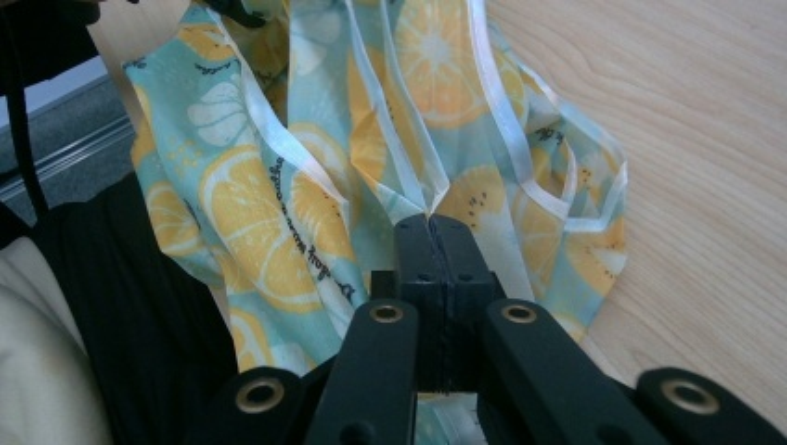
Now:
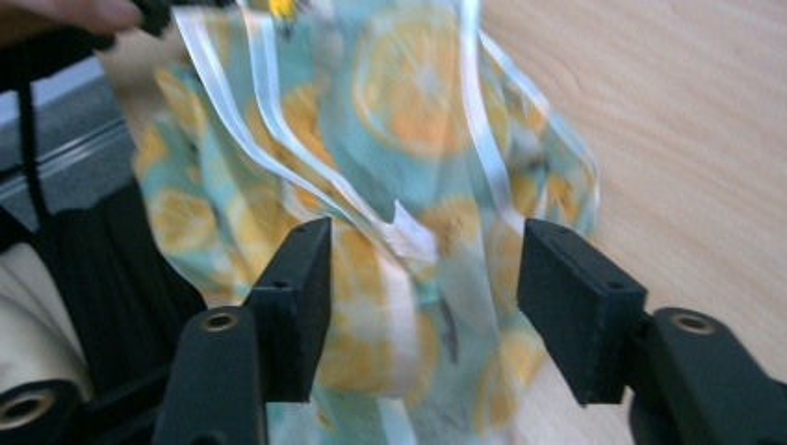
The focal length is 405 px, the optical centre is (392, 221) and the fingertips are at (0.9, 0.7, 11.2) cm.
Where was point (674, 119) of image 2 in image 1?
[688, 95]
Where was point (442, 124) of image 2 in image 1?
[457, 92]
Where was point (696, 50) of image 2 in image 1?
[708, 27]
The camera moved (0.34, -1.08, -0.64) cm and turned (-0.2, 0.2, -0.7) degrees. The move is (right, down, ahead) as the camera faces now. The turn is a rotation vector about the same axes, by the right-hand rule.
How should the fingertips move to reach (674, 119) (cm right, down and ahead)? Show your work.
In image 1: (688, 95)
Lens distortion: small
Corrected for the turn = (688, 95) rotated by (0.2, -0.2, 0.7) degrees = (688, 97)
Parallax in y = 97 − 119 = -22 px
Pixels from centre = 97 − 221 = -124 px
Depth = (focal length × move down − pixels from centre × move ahead) / parallax = (405 × (-1.08) − (-124) × (-0.64)) / (-22) = (-437.4 − 79.36) / (-22) = -516.76 / (-22) = 23.5 cm
Right of the camera ≈ 16.5 cm
Down from the camera ≈ -6.0 cm
From the fingertips = (right, down, depth) − fingertips = (16.5, -6.0, 23.5) − (0.9, 0.7, 11.2) = (15.6, -6.7, 12.3) cm
Would closing now pinch that exact spot? no
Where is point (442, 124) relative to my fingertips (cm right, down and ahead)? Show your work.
In image 1: (457, 92)
Lens distortion: small
Corrected for the turn = (457, 92) rotated by (0.2, -0.2, 0.7) degrees = (457, 91)
Parallax in y = 91 − 124 = -33 px
Pixels from centre = 91 − 221 = -130 px
Depth = (focal length × move down − pixels from centre × move ahead) / parallax = (405 × (-1.08) − (-130) × (-0.64)) / (-33) = (-437.4 − 83.2) / (-33) = -520.6 / (-33) = 15.8 cm
Right of the camera = (x − centre x) × depth / focal length = (442 − 392) × 15.8 / 405 = 2.0 cm
Down from the camera = (y − centre y) × depth / focal length = (124 − 221) × 15.8 / 405 = -3.8 cm
From the fingertips = (right, down, depth) − fingertips = (2.0, -3.8, 15.8) − (0.9, 0.7, 11.2) = (1.1, -4.5, 4.6) cm
Would closing now pinch that exact spot? no
